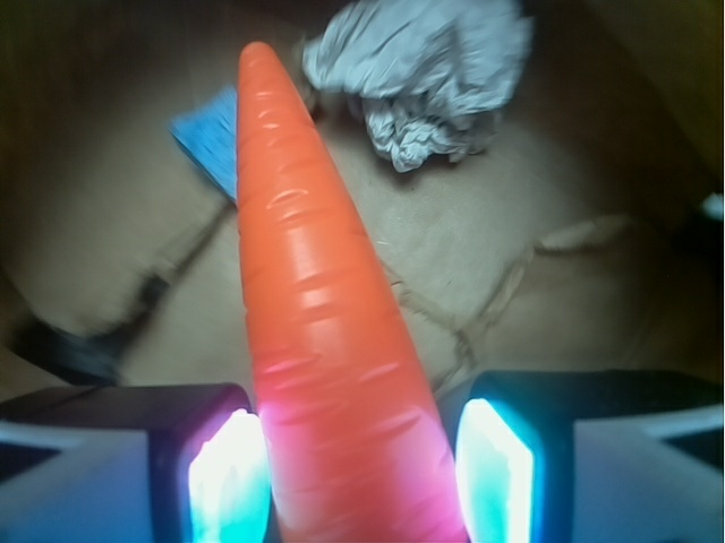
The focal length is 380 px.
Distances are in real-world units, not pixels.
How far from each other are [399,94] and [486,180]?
1.90 inches

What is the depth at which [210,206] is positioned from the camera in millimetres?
146

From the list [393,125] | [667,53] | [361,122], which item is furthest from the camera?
[361,122]

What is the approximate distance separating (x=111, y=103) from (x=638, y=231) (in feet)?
0.710

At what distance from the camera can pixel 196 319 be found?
0.145 metres

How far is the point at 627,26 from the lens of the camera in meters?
0.087

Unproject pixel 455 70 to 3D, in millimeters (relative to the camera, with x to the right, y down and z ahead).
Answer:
(33, -61, 108)

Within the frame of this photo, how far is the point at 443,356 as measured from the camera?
5.34 inches

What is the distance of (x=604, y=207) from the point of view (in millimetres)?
130

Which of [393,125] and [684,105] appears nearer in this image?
[684,105]

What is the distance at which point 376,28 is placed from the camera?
11.0cm

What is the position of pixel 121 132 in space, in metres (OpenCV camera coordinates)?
(-0.096, -0.062, 0.155)

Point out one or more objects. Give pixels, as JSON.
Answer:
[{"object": "carrot", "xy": [318, 318]}, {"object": "blue sponge", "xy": [210, 136]}]

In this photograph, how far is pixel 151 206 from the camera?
5.88 inches

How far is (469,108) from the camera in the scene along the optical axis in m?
0.111

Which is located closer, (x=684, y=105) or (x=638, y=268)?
(x=684, y=105)

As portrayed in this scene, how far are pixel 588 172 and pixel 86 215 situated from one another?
0.199m

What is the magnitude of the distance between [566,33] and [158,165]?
154mm
